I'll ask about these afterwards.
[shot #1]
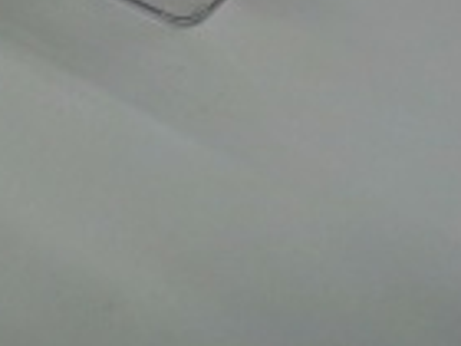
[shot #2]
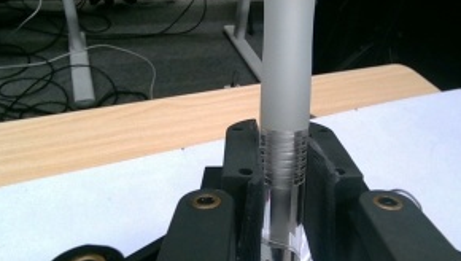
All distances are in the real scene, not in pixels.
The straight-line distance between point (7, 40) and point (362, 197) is 175.4 centimetres.
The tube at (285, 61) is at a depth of 9.0 centimetres.
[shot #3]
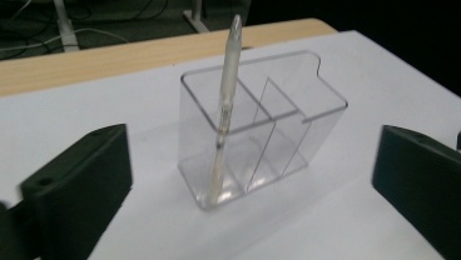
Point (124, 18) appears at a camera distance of 162.5 centimetres.
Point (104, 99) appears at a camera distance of 30.4 centimetres.
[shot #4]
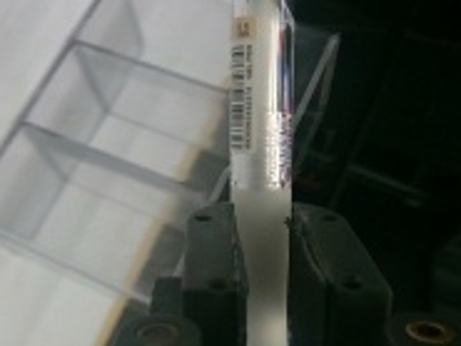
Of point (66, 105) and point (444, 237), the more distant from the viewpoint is point (444, 237).
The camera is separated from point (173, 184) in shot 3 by 24.6 centimetres.
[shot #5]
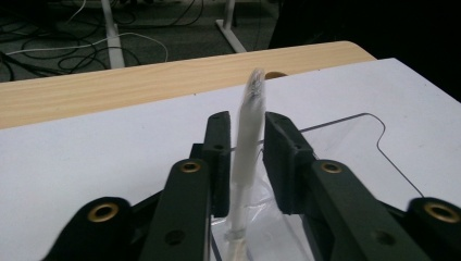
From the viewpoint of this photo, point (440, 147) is 29.9 centimetres away.
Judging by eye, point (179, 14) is 168.0 centimetres from the camera.
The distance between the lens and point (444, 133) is 31.8 centimetres.
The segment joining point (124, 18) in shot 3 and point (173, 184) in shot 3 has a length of 165.7 centimetres.
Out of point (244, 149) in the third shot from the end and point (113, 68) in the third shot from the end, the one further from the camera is point (113, 68) in the third shot from the end.
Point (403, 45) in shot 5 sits 80.9 centimetres from the camera.
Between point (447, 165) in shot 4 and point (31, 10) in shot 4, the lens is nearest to point (31, 10) in shot 4.
